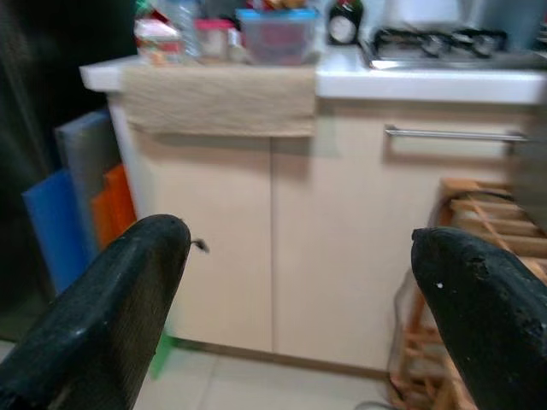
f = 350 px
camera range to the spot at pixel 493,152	21.2 inches
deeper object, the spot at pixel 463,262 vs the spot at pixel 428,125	The spot at pixel 428,125
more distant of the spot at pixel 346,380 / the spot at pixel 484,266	The spot at pixel 346,380
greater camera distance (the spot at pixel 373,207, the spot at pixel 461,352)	The spot at pixel 373,207
